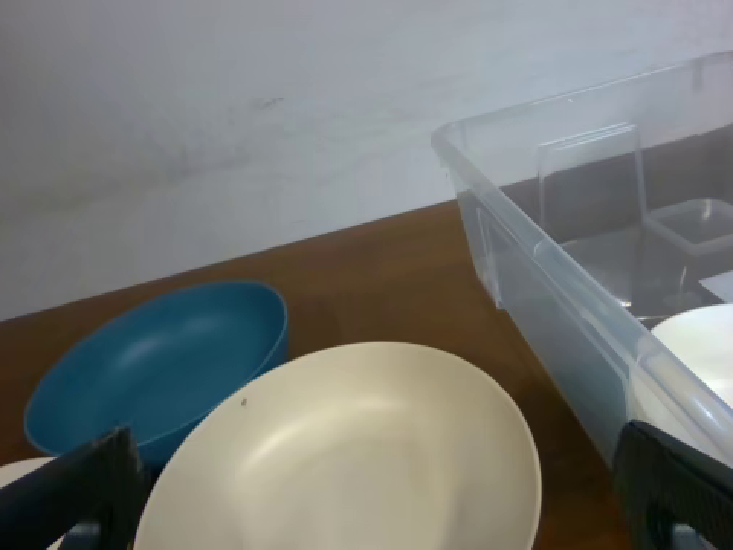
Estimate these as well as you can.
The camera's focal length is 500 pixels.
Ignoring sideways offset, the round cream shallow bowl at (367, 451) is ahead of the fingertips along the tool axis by 16.2 centimeters.
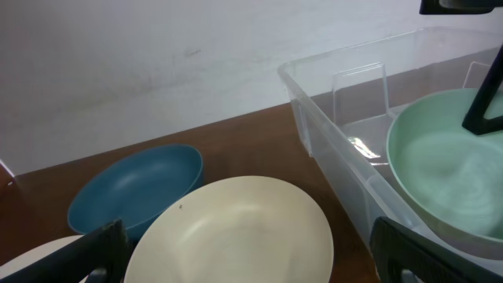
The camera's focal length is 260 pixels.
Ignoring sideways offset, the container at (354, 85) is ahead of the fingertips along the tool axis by 37.4 centimeters.
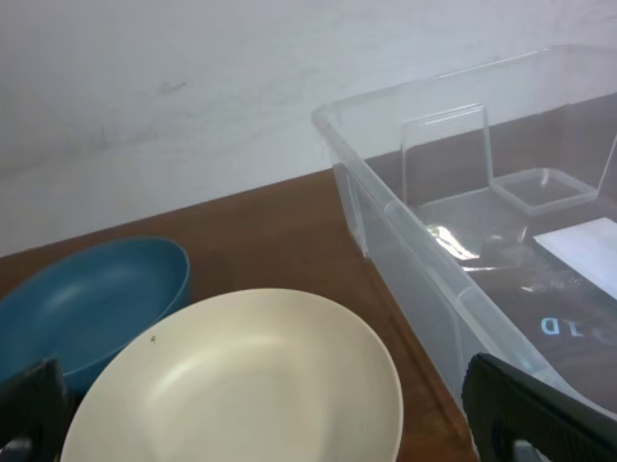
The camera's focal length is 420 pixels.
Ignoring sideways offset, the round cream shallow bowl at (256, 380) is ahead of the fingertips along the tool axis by 16.2 centimeters.
